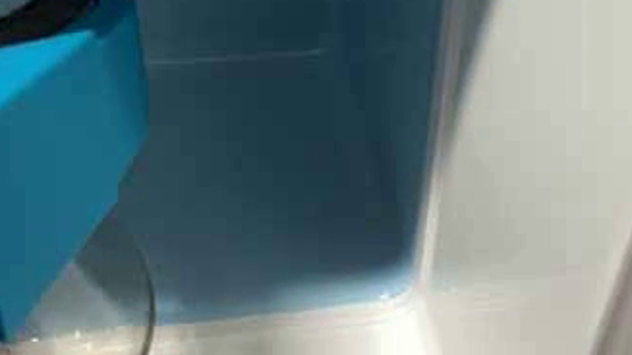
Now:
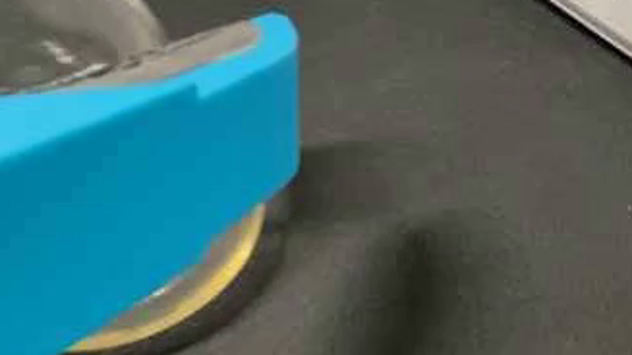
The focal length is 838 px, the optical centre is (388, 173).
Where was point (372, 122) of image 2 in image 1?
out of view
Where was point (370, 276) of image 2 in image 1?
out of view
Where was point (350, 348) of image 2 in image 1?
out of view
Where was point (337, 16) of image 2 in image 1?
out of view
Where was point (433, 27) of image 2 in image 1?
out of view
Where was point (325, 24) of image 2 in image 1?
out of view
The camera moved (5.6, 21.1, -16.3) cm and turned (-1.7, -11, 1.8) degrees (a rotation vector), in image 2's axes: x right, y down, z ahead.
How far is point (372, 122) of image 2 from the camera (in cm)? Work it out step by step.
Match in image 1: out of view, so can't triangulate
Depth by eye ≈ 27.2 cm
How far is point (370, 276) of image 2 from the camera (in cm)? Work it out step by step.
Match in image 1: out of view, so can't triangulate
Depth by eye ≈ 22.4 cm
